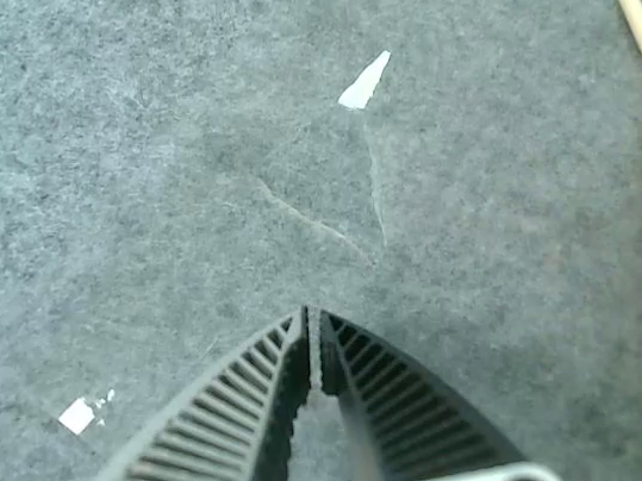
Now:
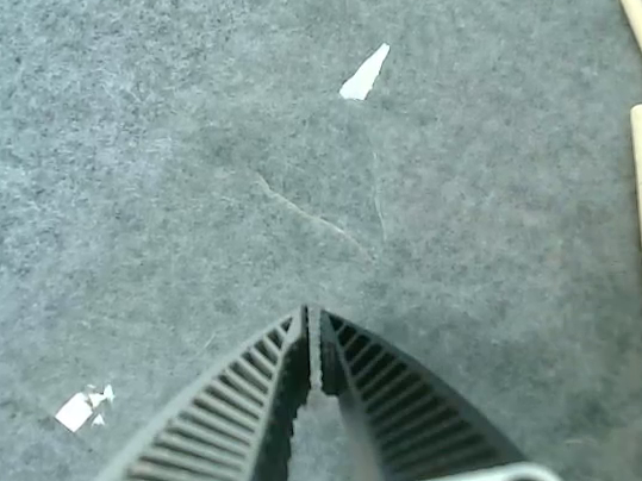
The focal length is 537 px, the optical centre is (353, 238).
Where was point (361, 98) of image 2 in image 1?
[362, 105]
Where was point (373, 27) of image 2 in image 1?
[373, 36]
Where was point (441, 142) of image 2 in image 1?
[440, 148]
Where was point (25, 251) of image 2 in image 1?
[30, 256]
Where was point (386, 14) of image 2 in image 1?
[386, 23]
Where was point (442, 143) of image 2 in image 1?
[441, 149]
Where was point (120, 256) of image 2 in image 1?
[124, 261]
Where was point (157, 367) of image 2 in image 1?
[160, 371]
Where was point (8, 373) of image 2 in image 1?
[13, 376]
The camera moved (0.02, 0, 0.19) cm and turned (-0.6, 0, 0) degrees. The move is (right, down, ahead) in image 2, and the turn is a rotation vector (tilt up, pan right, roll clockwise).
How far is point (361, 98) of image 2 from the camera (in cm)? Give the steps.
Same point in image 1: (362, 105)
Lens distortion: small
Without the rotation = (362, 105) rotated by (0.6, 0, 0) degrees = (362, 99)
Parallax in x = 362 − 361 = 1 px, too small to triangulate
Depth by eye ≈ 17.4 cm
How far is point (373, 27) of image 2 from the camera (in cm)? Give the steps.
Same point in image 1: (373, 36)
Lens distortion: small
Without the rotation = (373, 36) rotated by (0.6, 0, 0) degrees = (373, 30)
Parallax in y = 30 − 27 = 3 px, too small to triangulate
Depth by eye ≈ 18.1 cm
